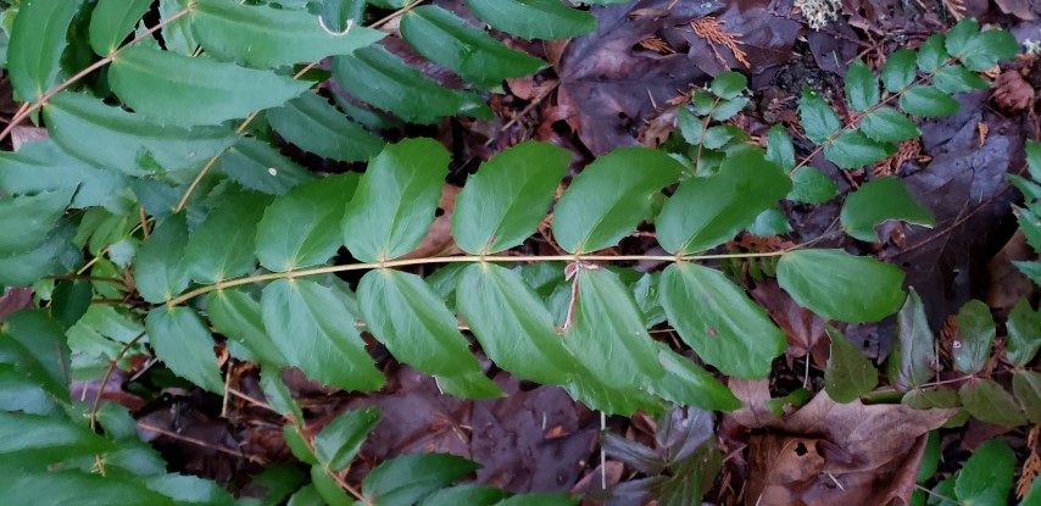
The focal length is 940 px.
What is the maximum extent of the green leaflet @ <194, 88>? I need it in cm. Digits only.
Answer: 7.1
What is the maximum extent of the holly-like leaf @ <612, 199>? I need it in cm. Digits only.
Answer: 5.3
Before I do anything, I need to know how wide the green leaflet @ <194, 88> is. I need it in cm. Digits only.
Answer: 2.4
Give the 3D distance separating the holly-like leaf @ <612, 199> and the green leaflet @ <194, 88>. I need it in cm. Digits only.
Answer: 16.1
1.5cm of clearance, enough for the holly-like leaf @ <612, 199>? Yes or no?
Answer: No
